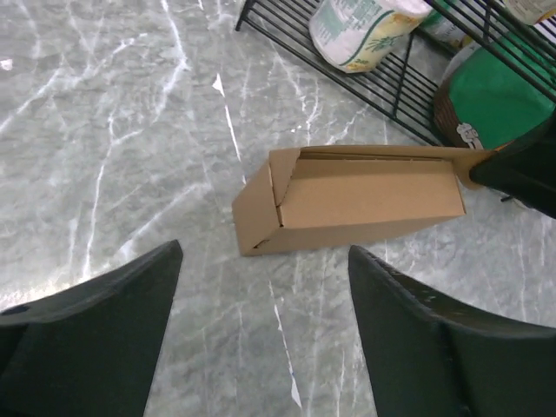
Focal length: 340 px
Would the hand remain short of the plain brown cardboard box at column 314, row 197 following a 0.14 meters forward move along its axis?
no
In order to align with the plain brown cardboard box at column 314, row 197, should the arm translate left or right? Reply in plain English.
Compared with the jaws, the plain brown cardboard box at column 314, row 197 is off to the right.
